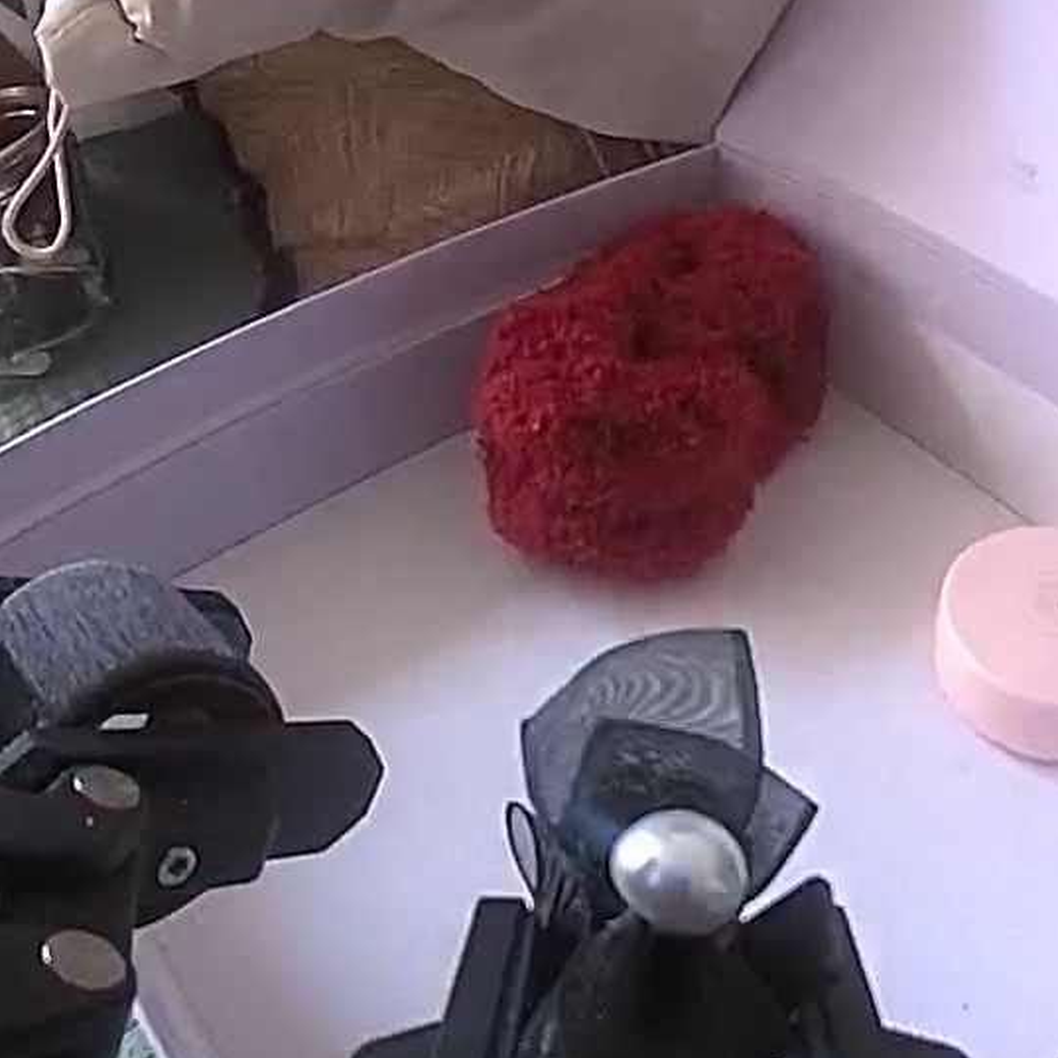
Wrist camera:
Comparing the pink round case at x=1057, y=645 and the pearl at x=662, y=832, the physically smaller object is the pearl.
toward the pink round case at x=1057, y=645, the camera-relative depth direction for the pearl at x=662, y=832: farther
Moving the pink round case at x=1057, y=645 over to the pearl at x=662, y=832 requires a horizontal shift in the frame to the left.
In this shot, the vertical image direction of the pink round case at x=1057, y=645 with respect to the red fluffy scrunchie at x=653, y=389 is down.
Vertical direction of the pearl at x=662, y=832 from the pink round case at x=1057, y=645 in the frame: down
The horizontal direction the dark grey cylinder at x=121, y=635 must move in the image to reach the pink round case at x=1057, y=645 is right.
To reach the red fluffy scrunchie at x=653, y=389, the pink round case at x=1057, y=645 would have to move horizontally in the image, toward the left.
